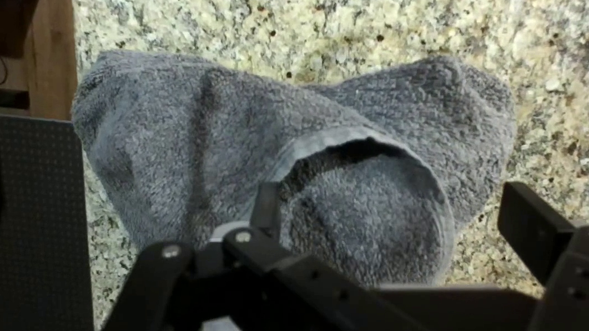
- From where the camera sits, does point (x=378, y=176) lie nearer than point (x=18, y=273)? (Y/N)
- Y
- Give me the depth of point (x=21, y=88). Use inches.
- about 51.5 inches
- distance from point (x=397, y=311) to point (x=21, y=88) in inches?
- about 60.0 inches
